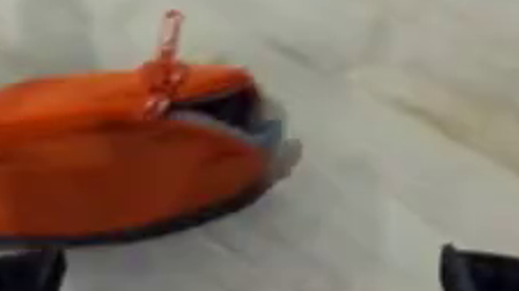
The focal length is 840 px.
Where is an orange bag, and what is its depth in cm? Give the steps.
Pixel: (88, 158)
Edges: (39, 80), (96, 241)
Size in the image = √((96 - 39)² + (241 - 80)²) = 171 px
True size ≈ 8.9 cm
Distance = focal length · true size / size in the image = 840 · 8.9 / 171 = 43.7 cm
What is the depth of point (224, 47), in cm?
49.3
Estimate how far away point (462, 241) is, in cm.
44.3
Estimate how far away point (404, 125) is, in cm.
46.2
